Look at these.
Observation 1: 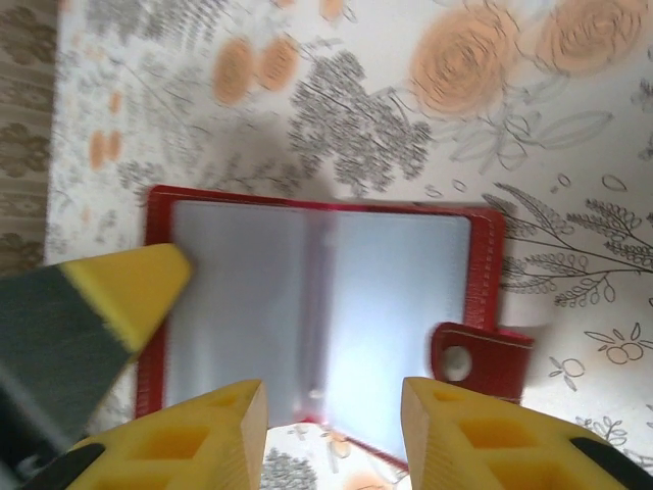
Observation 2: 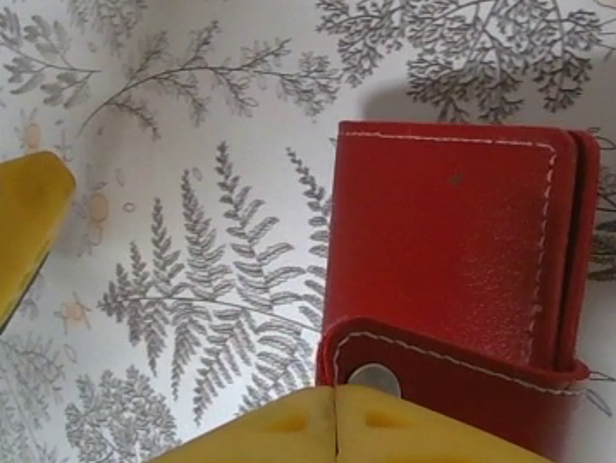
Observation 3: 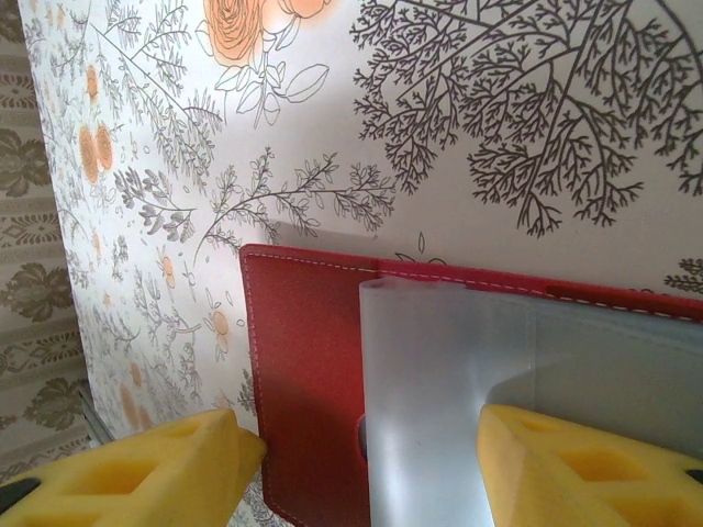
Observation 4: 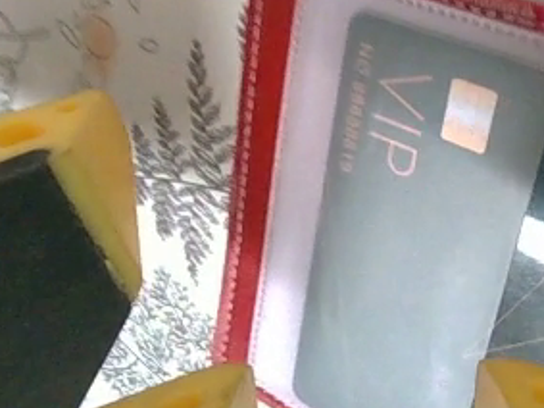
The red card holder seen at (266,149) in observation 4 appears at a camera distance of 16.5 cm.
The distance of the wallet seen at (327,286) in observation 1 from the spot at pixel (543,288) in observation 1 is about 8.7 cm.
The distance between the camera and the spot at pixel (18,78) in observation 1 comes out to 49.6 cm.
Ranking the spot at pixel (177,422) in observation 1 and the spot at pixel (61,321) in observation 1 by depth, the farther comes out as the spot at pixel (61,321) in observation 1.
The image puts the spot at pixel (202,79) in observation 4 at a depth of 17.2 cm.
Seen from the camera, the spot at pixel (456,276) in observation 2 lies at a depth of 12.7 cm.
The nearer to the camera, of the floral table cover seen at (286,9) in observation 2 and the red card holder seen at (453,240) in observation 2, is the red card holder.
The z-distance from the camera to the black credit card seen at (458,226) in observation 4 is 13.7 cm.
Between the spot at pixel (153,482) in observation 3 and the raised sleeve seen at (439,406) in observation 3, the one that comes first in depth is the spot at pixel (153,482) in observation 3.
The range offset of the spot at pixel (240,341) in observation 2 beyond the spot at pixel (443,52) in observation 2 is 5.1 cm.
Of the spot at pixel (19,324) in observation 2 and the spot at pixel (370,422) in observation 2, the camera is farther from the spot at pixel (19,324) in observation 2.
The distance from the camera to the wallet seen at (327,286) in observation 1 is 17.9 cm.
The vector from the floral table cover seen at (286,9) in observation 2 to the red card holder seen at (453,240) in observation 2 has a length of 10.3 cm.
